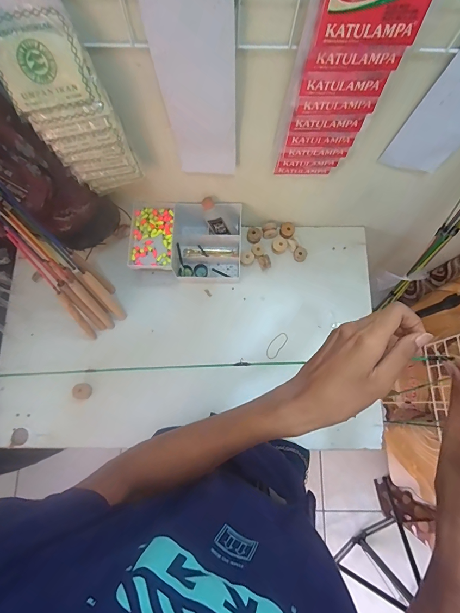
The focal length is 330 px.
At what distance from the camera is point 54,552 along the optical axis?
0.244 m

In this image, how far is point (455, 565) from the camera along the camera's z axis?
26.2 cm

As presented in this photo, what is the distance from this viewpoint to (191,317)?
0.748 meters

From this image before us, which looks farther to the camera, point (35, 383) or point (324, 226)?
point (324, 226)

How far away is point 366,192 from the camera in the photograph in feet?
2.205

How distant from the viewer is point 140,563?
242 millimetres

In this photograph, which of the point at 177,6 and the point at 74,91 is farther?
the point at 74,91

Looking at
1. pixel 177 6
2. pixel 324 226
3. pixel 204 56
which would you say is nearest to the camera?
pixel 177 6

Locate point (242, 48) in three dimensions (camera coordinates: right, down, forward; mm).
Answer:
(14, -291, 374)

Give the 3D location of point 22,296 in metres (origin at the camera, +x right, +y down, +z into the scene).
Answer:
(-0.473, -0.022, 0.755)

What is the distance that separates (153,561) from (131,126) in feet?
1.733

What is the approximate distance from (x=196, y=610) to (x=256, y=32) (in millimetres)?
519

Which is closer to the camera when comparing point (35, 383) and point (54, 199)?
point (54, 199)

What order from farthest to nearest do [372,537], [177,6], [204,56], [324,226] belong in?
[372,537]
[324,226]
[204,56]
[177,6]

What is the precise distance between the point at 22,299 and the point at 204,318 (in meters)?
0.417

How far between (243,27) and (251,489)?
529mm

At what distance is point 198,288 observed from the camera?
2.475ft

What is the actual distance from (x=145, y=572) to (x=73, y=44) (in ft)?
1.595

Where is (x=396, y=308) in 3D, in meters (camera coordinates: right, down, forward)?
(0.148, 0.002, 0.296)

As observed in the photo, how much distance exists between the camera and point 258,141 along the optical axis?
529 mm

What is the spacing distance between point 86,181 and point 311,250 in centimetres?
48.6

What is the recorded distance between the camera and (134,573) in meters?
0.230

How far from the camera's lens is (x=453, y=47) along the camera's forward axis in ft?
1.216
